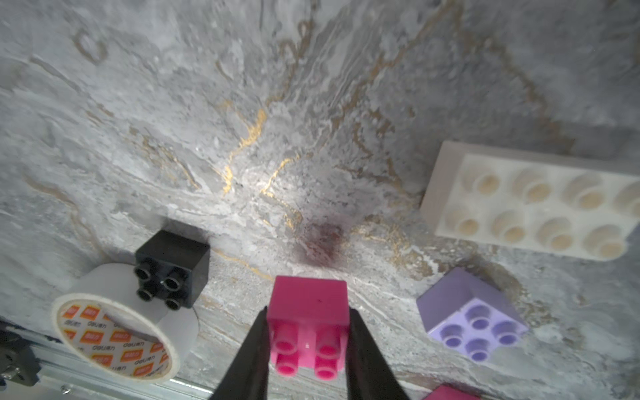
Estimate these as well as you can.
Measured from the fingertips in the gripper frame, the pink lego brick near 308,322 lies 1 millimetre left, 10 millimetres up and 7 millimetres back.
